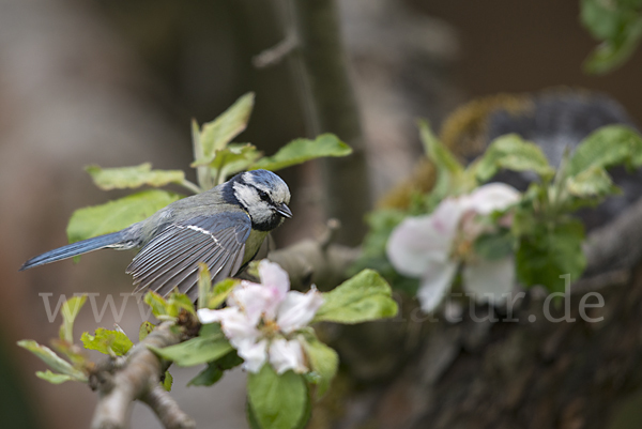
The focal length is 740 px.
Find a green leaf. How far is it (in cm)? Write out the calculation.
Pixel: (117, 214)
Edges: (67, 231), (178, 194)
Size in the image = √((178 - 67)² + (231 - 194)²) = 117 px
Physical size ≈ 4.7 cm
Distance from the camera = focal length · physical size / size in the image = 740 · 4.7 / 117 = 29.7 cm
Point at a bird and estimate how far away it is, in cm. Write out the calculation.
Pixel: (194, 234)
Edges: (20, 269), (288, 202)
Size in the image = √((288 - 20)² + (269 - 202)²) = 276 px
Physical size ≈ 10.1 cm
Distance from the camera = focal length · physical size / size in the image = 740 · 10.1 / 276 = 27.1 cm
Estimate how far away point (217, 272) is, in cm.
26.2
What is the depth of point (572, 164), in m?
0.394
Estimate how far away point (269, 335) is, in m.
0.250
